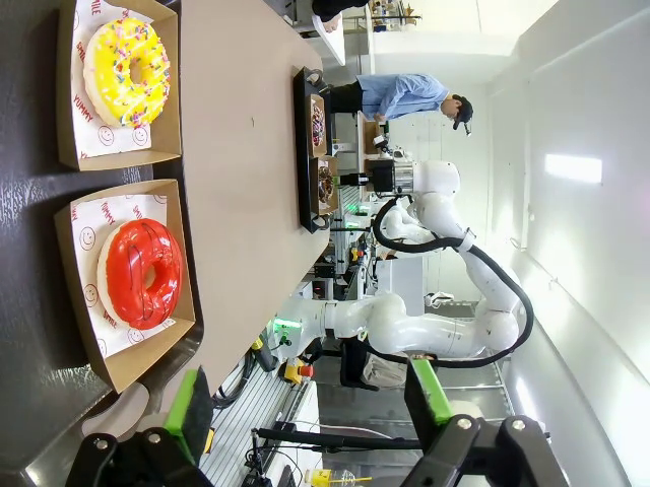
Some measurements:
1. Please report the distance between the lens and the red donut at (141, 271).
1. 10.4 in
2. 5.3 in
1. 10.4 in
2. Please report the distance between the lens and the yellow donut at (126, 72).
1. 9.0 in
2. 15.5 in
1. 9.0 in
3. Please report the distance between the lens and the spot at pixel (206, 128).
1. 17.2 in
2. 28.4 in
1. 17.2 in
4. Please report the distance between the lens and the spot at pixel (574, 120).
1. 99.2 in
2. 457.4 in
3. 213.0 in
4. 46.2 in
1. 99.2 in
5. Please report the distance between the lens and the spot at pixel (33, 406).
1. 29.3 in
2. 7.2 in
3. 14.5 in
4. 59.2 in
2. 7.2 in
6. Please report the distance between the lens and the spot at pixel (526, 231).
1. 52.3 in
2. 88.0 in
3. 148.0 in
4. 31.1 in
3. 148.0 in
